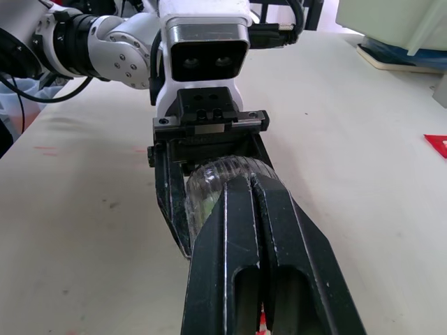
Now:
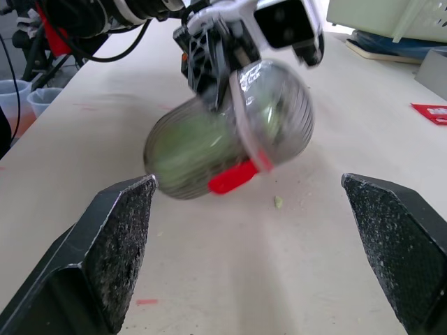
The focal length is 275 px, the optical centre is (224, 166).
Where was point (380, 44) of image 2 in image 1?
[395, 53]
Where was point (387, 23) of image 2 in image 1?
[401, 33]
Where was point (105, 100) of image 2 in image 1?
[70, 140]
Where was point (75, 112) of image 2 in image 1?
[32, 160]
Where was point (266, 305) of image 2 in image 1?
out of view
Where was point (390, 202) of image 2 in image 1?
on the gripper
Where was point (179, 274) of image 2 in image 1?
out of view
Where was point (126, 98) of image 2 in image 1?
[93, 138]
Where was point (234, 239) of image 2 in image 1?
out of view
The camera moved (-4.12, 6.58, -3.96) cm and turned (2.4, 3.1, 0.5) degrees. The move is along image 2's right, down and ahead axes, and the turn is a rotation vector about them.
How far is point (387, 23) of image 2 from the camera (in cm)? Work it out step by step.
Same point in image 1: (401, 33)
Lens distortion: small
With the camera's turn undone = (401, 33) rotated by (-2.4, -3.1, -0.5) degrees = (377, 49)
Disparity in y = 49 - 23 = 26 px
Pixels from centre = 49 - 166 = -117 px
Depth = (focal length * move down - pixels from centre * move ahead) / disparity = (275 * 6.58 - (-117) * (-3.96)) / 26 = (1809.5 - 463.32) / 26 = 1346.18 / 26 = 51.8 cm
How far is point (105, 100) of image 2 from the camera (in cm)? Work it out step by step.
Same point in image 1: (70, 140)
Lens distortion: small
With the camera's turn undone = (70, 140) rotated by (-2.4, -3.1, -0.5) degrees = (50, 152)
Disparity in x = 50 - 105 = -55 px
Pixels from centre = 50 - 224 = -174 px
Depth = (focal length * move right - pixels from centre * move ahead) / disparity = (275 * (-4.12) - (-174) * (-3.96)) / (-55) = (-1133 - 689.04) / (-55) = -1822.04 / (-55) = 33.1 cm
